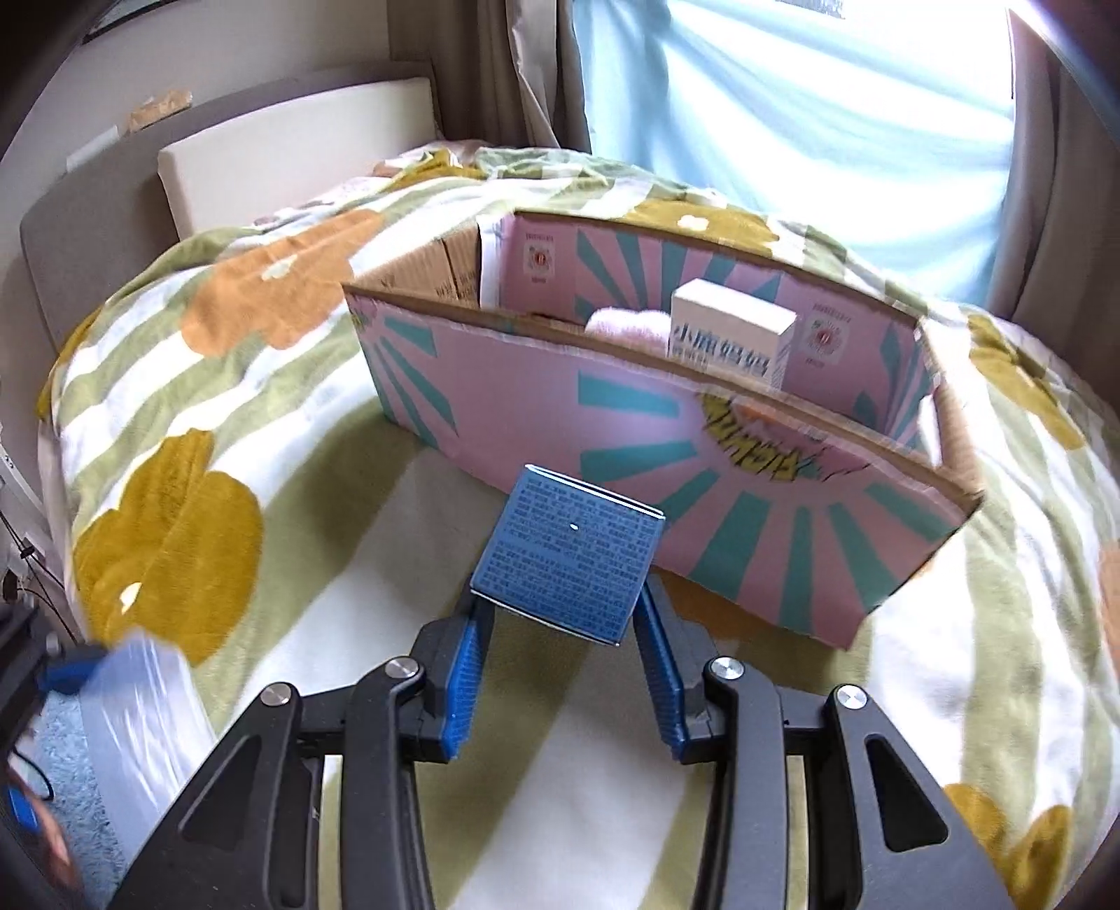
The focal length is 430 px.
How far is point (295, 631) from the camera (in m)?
0.185
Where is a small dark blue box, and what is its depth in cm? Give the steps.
Pixel: (569, 551)
Edge pixels: (496, 525), (643, 582)
Apparent size = √((643 - 496)² + (582 - 525)²) = 158 px
Physical size ≈ 3.6 cm
Distance = focal length × physical size / apparent size = 430 × 3.6 / 158 = 9.8 cm
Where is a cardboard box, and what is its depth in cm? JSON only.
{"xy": [803, 500], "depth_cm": 13.2}
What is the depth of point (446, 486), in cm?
24.0
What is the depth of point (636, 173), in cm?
66.0
